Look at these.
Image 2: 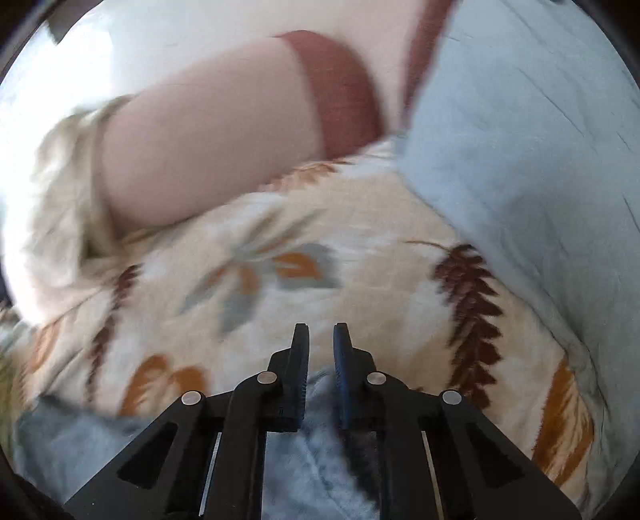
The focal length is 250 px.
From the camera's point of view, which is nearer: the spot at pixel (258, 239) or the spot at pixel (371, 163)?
the spot at pixel (258, 239)

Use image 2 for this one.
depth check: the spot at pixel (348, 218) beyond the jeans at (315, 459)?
yes

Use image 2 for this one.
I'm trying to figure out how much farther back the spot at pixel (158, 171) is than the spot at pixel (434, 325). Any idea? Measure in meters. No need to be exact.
0.10 meters

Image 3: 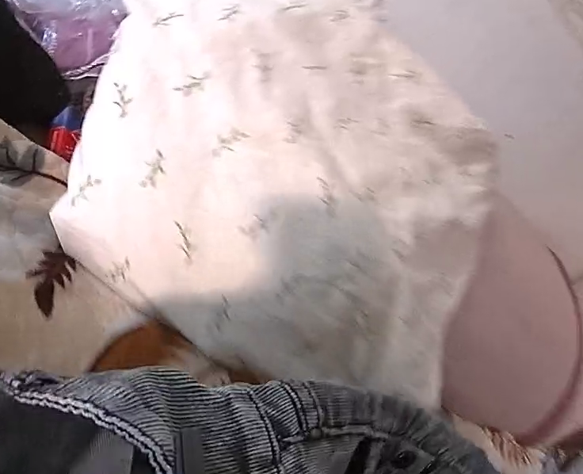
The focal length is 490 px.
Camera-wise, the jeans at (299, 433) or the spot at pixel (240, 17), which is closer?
the jeans at (299, 433)

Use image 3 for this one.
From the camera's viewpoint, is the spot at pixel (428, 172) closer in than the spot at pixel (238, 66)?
no

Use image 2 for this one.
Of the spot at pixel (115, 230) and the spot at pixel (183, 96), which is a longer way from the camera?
the spot at pixel (115, 230)

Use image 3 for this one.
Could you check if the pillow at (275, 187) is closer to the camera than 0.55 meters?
yes

